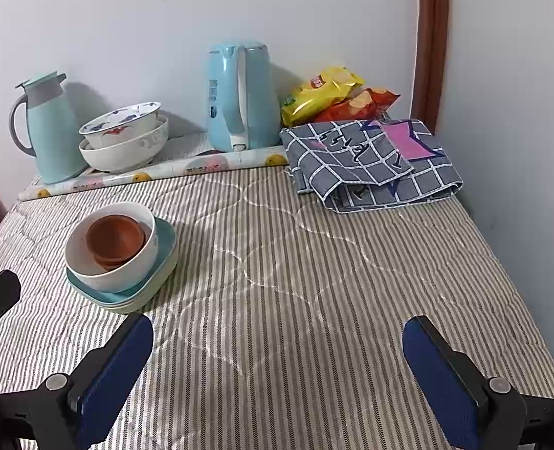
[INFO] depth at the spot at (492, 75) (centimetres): 43.2
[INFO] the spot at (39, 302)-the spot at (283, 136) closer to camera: spot at (39, 302)
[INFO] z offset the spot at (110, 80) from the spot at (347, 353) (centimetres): 29.9
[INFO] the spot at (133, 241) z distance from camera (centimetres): 35.0
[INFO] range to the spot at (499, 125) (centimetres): 45.3
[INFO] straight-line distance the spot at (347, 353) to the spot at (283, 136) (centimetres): 36.3
